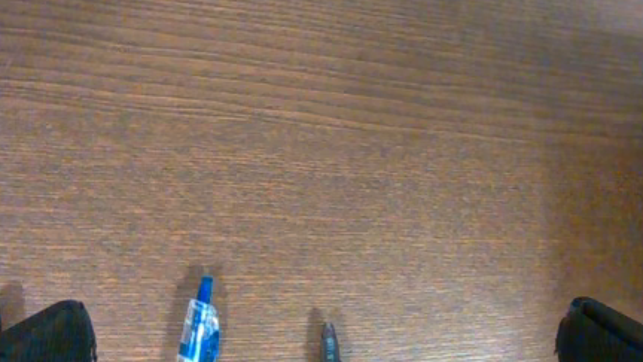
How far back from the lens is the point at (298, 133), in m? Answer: about 0.233 m
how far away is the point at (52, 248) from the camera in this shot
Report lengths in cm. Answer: about 20.9 cm
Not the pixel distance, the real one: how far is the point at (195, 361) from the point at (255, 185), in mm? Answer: about 79 mm
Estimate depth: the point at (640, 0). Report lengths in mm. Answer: about 278 mm
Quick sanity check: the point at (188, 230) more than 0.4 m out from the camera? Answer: no
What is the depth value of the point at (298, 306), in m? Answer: about 0.226 m
